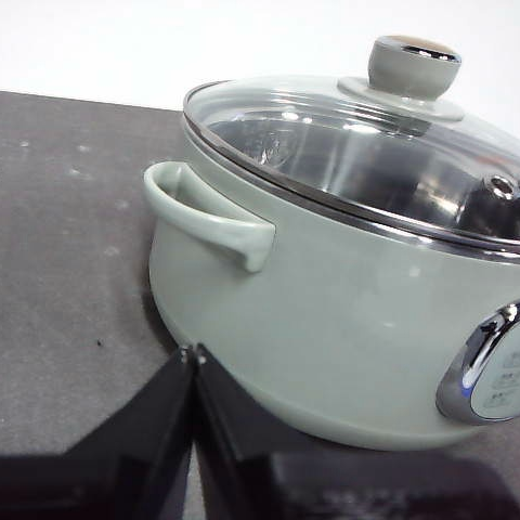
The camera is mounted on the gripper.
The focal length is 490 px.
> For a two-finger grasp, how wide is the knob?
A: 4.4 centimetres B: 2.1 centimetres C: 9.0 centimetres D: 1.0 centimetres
A
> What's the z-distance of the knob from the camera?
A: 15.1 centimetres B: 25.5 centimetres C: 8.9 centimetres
B
